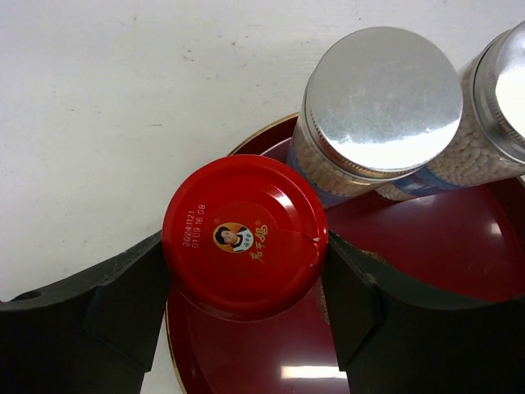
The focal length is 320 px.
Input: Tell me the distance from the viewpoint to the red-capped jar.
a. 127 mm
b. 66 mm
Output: a. 127 mm
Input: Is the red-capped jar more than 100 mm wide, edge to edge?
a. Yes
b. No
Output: b. No
